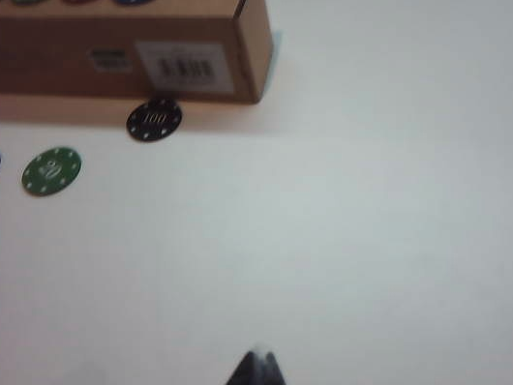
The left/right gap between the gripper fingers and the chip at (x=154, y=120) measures 99 millimetres to the left.
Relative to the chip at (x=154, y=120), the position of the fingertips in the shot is lower.
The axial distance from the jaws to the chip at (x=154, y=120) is 225 millimetres.
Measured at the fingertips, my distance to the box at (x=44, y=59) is 303 millimetres.
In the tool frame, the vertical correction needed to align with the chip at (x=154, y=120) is 44 millimetres down.
